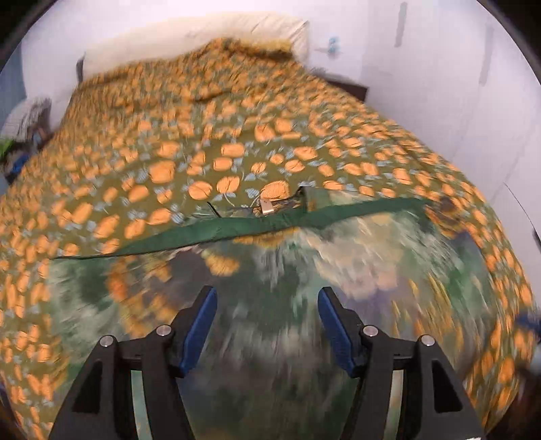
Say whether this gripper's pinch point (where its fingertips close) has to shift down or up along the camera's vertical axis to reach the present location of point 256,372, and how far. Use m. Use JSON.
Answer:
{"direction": "down", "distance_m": 0.062}

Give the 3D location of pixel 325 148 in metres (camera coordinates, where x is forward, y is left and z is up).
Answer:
(0.412, -0.128, 0.184)

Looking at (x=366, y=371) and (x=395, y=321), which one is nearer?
(x=366, y=371)

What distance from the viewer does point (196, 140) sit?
16.81 inches

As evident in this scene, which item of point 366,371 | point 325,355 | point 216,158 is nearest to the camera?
point 366,371

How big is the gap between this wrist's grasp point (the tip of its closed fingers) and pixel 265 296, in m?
0.025

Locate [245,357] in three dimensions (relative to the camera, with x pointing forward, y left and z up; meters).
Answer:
(0.127, 0.014, -0.088)

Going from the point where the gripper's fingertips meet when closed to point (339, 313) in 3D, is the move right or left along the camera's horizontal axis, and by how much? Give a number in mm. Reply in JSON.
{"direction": "right", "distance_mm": 34}

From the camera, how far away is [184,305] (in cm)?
14.7

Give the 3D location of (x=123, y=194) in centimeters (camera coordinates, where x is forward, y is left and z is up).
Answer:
(30.3, 25.6, 6.9)

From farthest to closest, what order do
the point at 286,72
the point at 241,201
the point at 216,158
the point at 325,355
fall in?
1. the point at 286,72
2. the point at 216,158
3. the point at 241,201
4. the point at 325,355

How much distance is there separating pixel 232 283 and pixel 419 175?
1.569 feet

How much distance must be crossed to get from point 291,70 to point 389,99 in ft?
3.057

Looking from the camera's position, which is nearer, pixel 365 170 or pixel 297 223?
pixel 297 223

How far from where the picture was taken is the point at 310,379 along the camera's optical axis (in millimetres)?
117

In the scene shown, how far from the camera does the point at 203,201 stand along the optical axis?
0.307 m

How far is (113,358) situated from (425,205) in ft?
1.177

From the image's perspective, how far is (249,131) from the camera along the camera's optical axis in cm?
43.8

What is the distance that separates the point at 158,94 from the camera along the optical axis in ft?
2.300

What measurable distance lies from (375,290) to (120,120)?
0.975m

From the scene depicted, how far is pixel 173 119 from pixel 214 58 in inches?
26.89

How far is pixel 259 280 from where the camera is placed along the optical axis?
0.520 ft

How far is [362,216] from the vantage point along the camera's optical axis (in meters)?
0.212

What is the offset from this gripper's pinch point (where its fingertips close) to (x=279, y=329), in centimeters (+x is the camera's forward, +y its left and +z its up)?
(0.8, -1.0, -3.5)

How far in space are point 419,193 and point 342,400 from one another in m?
0.414

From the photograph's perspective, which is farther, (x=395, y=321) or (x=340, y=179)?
(x=340, y=179)

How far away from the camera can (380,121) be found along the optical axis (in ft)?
1.891
